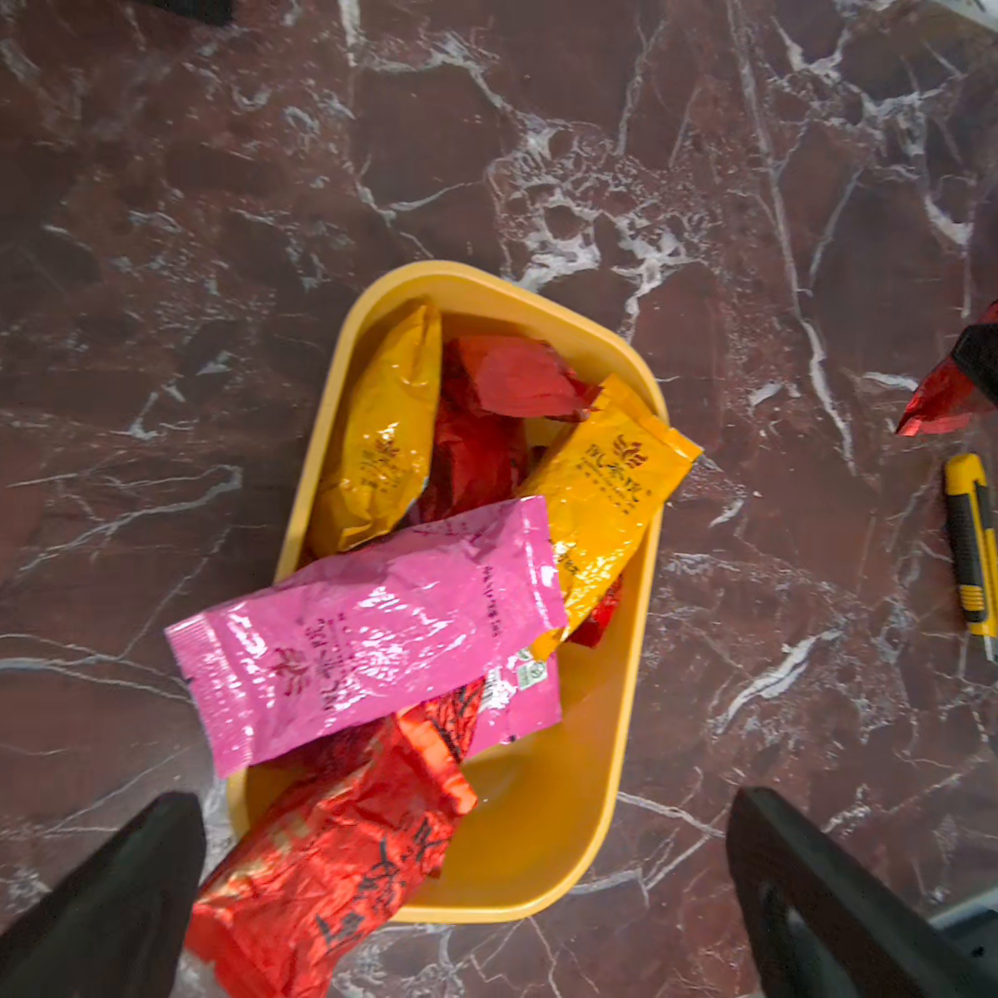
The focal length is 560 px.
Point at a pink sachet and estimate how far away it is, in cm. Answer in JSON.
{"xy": [391, 621], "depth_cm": 18.9}
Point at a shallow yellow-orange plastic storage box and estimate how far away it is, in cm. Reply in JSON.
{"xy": [529, 840], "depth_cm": 26.2}
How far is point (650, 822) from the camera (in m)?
0.334
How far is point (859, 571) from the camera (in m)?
0.415
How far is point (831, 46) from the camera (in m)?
0.441
